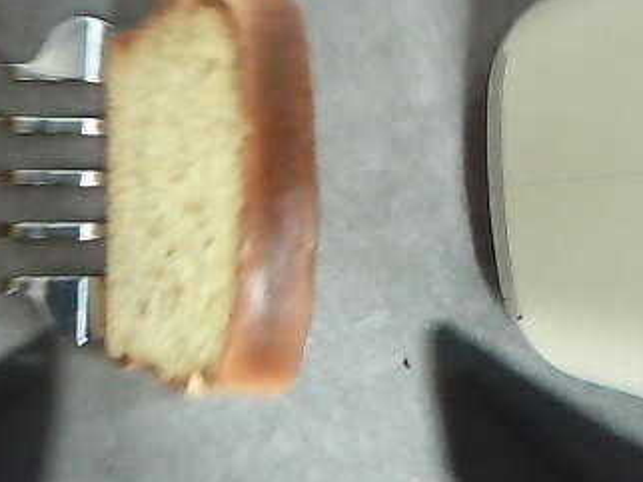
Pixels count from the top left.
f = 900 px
- fingertip advance needed to reach the rack at (22,183): 0.19 m.
- lateral move to align with the rack at (22,183): Left: 0.08 m.
